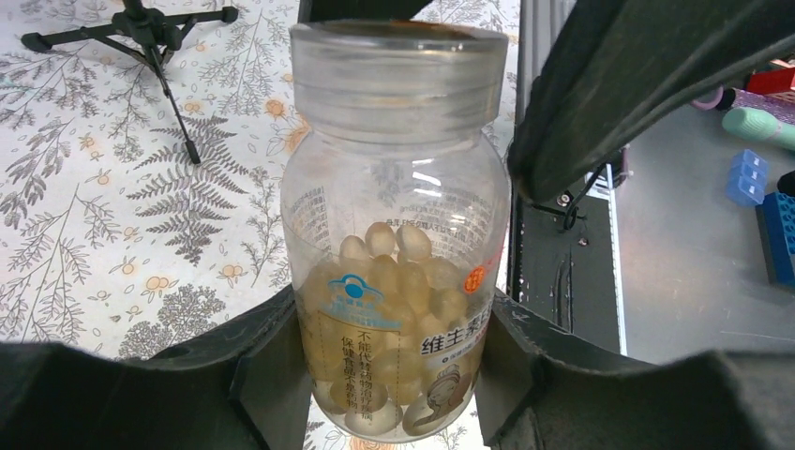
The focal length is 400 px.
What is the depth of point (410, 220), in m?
0.07
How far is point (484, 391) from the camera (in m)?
0.11
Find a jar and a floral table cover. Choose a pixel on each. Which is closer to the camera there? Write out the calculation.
Jar: at (396, 196), depth ~ 6.8 cm
Floral table cover: at (142, 241), depth ~ 34.7 cm
Depths: 6.8 < 34.7
Closer to the camera: jar
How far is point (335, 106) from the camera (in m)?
0.07
